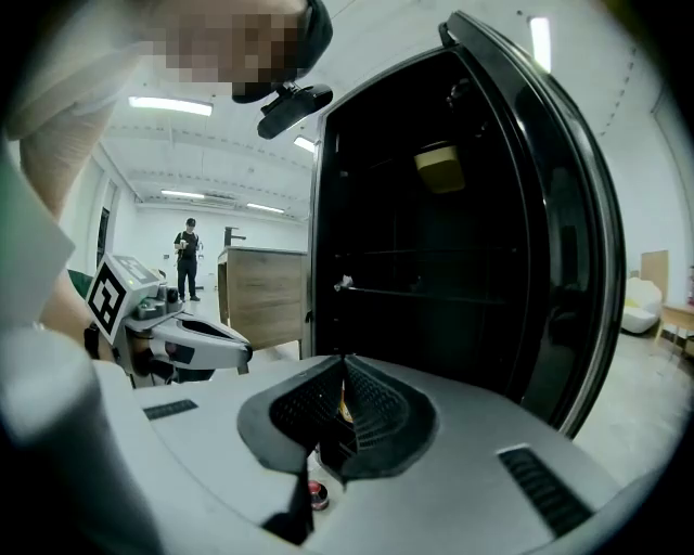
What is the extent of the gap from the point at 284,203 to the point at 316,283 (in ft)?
18.549

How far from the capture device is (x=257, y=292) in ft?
2.591

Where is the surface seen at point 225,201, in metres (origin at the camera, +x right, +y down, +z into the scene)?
(-3.865, -2.295, 4.224)

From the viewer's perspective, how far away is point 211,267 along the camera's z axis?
4.554 meters

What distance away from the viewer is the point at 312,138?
94.65 inches

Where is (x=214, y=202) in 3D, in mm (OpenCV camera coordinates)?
(-4214, -2265, 4102)

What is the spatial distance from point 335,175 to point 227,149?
351.1 cm

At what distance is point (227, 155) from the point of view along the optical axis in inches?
99.18

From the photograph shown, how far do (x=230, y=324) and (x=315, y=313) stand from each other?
25.68 inches

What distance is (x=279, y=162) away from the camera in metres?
2.944

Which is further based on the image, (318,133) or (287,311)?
(287,311)

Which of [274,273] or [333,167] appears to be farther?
[274,273]

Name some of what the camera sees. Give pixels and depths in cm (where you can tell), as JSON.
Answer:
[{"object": "red cap", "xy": [316, 497]}, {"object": "person", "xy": [187, 256]}, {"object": "wooden cabinet", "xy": [260, 298], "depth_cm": 80.1}]

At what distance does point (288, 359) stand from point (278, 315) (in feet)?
1.298

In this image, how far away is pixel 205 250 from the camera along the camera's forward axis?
4.389m

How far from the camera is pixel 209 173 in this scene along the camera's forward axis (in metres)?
2.981

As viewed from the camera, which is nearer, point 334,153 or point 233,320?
point 334,153

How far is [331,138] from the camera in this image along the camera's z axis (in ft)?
1.072
